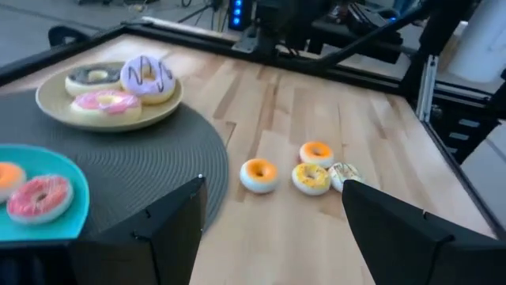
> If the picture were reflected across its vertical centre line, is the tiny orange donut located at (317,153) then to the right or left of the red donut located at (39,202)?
Left.
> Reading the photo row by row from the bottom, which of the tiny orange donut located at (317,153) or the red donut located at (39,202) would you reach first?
The red donut.
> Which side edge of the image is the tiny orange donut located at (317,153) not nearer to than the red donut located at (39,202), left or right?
Left.
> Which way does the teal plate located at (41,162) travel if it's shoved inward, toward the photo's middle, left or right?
Right.
